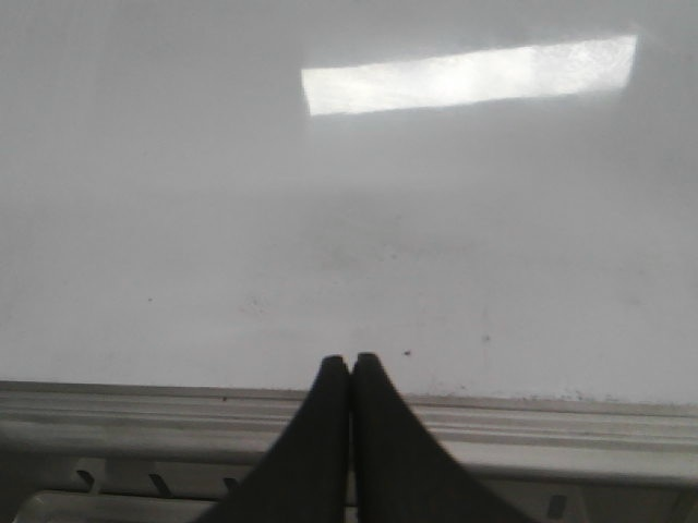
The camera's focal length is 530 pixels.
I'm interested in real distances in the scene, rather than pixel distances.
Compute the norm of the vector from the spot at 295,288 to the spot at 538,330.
0.082 metres

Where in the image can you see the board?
408,353

